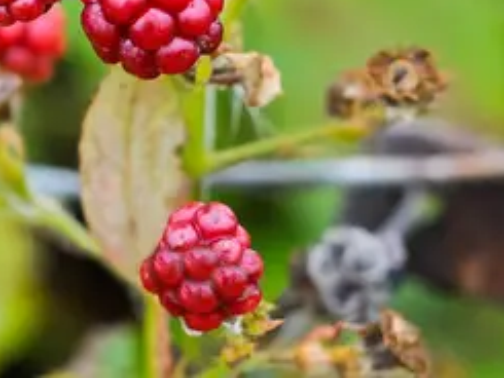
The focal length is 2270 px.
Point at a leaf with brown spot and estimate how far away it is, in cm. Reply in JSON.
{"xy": [130, 167], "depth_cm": 21.6}
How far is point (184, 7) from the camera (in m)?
0.197
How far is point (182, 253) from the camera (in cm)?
19.8
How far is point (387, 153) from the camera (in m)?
0.277
